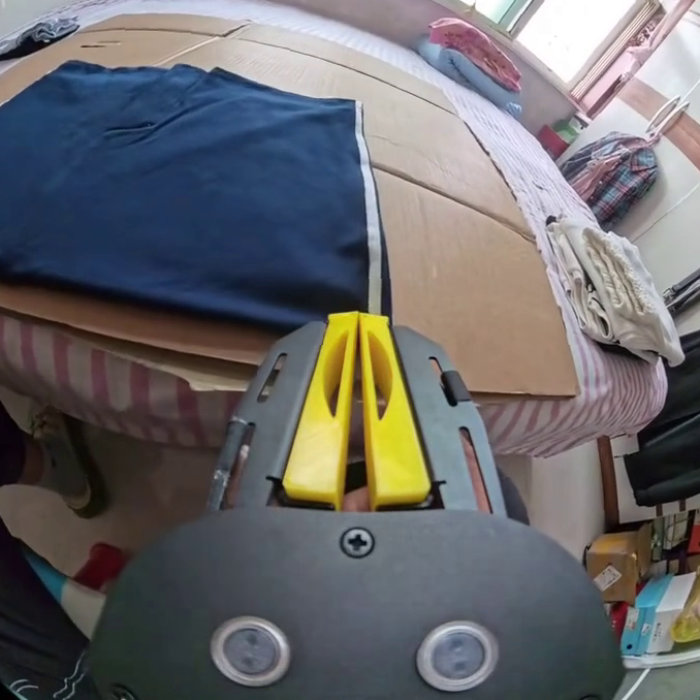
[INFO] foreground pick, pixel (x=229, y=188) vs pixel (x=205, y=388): Pixel (x=205, y=388)
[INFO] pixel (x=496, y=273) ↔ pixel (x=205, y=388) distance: 44.5cm
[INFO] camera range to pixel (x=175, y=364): 22.8cm
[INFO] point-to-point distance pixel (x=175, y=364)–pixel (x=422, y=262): 31.6cm
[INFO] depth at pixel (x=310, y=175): 33.5cm
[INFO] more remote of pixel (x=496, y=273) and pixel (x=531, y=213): Pixel (x=531, y=213)
